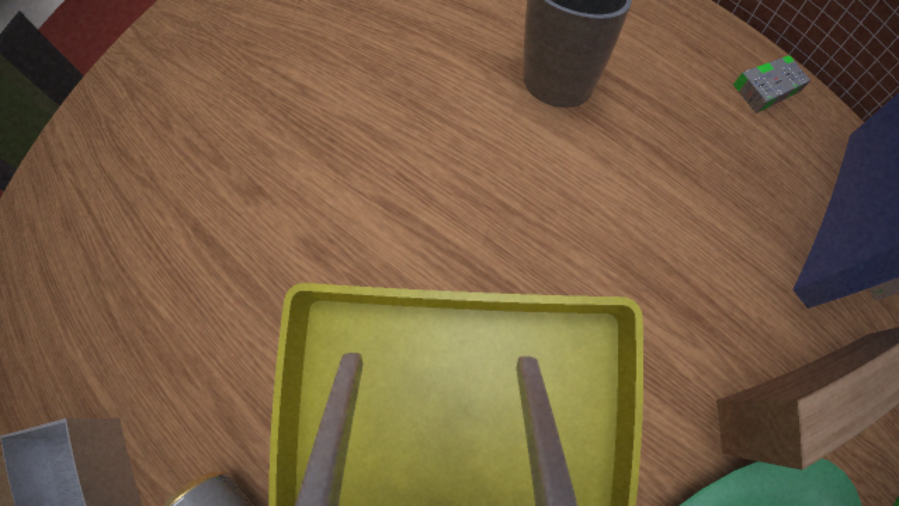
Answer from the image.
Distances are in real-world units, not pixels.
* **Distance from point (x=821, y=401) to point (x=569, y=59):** 229 mm
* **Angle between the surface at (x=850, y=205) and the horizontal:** 90°
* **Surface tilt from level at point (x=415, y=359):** 0°
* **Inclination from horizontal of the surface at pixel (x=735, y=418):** 90°
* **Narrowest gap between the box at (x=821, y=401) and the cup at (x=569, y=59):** 211 mm
